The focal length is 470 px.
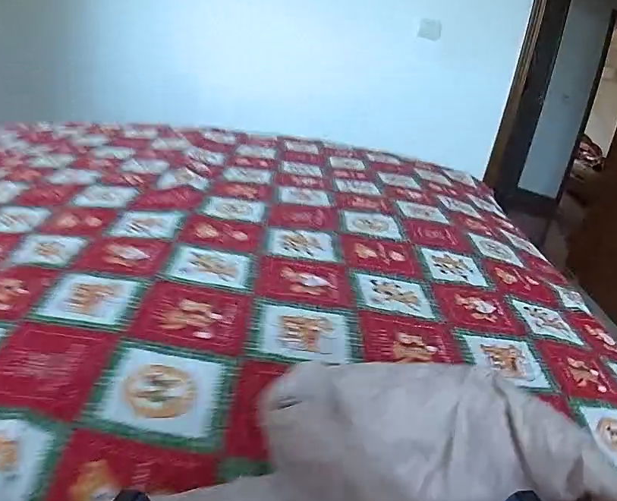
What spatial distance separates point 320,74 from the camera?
1.516m

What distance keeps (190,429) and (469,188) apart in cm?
86.8

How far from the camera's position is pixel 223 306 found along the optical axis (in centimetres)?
40.1

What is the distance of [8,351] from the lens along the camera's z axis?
30.1 centimetres

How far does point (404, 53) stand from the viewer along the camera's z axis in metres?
1.513

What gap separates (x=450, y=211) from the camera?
773mm

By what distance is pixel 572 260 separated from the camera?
6.959 ft

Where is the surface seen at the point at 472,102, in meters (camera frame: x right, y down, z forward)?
(0.592, -0.577, 1.618)

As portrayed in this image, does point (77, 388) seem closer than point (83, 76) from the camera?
Yes

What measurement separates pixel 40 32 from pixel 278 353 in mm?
1530

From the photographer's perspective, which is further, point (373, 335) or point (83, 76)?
point (83, 76)

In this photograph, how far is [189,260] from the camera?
469 mm

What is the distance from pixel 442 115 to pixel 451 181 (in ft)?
2.413

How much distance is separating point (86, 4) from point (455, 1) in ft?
4.015

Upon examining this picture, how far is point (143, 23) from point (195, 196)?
1062 millimetres

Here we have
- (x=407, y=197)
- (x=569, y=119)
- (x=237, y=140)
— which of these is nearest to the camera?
(x=407, y=197)

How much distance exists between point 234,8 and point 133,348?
1378 mm

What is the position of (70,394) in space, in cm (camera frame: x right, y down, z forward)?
(-16.2, 8.8, 27.5)

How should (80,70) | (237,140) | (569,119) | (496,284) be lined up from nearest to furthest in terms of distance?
(496,284) < (237,140) < (80,70) < (569,119)

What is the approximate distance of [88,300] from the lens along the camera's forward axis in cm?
37.6

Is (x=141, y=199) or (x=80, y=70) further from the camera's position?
(x=80, y=70)

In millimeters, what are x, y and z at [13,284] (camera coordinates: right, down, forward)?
(-283, 16, 386)

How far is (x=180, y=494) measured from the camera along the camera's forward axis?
20.8 centimetres
